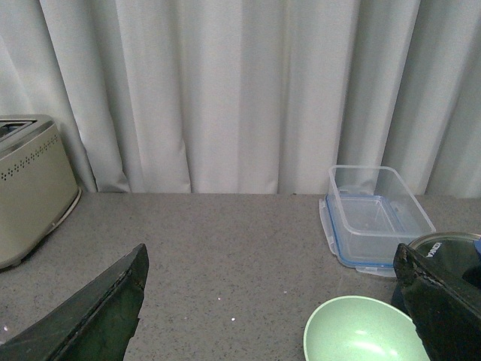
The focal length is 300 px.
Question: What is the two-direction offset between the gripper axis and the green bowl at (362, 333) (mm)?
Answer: 137 mm to the right; 261 mm down

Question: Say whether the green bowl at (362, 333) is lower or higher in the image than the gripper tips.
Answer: lower

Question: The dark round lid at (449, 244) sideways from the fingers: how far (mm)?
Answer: 254 mm to the right

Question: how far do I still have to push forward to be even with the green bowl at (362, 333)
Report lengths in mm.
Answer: approx. 142 mm

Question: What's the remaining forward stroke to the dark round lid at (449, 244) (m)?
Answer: approx. 0.210 m

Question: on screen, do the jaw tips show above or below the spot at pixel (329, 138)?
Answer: below

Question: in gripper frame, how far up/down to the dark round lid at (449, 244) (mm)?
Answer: 183 mm down

